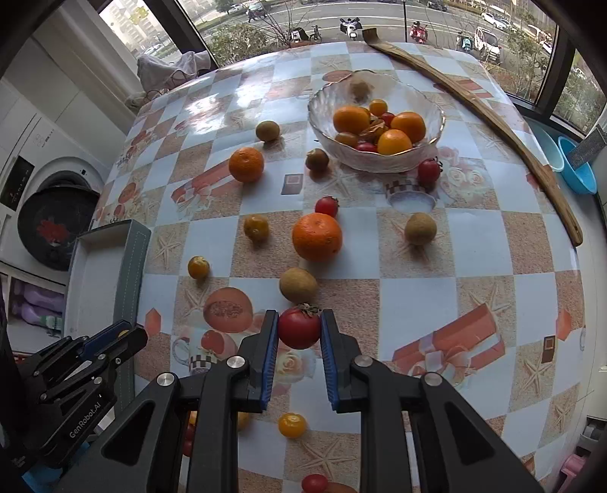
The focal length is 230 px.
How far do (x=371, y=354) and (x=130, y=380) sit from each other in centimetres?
26.1

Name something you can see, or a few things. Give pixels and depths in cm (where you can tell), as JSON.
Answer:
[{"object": "box", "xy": [114, 265], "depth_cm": 26.0}, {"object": "washing machine", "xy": [57, 227]}, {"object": "red tomato", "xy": [299, 328], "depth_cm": 10.6}, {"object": "long wooden stick", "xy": [489, 113]}, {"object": "glass bowl", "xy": [376, 117]}]

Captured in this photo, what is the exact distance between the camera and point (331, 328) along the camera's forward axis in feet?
0.322

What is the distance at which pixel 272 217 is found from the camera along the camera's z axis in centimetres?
21.4

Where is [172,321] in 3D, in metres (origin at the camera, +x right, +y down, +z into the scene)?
(-0.130, 0.065, 0.211)

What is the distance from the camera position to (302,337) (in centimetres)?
10.7

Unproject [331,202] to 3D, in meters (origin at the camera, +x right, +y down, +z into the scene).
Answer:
(0.028, -0.047, 0.186)

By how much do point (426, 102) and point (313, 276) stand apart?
0.661ft

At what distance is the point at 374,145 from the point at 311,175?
0.068m

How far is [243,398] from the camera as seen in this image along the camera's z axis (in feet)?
0.208

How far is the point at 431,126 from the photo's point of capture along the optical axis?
6.55 inches

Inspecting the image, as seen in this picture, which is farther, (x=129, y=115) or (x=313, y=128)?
(x=129, y=115)

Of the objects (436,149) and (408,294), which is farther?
(436,149)

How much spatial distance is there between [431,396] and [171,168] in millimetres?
367

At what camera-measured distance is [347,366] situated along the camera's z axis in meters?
0.074

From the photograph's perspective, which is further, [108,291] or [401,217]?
[108,291]

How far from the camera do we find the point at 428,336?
150 millimetres

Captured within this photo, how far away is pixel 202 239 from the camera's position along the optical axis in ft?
0.754
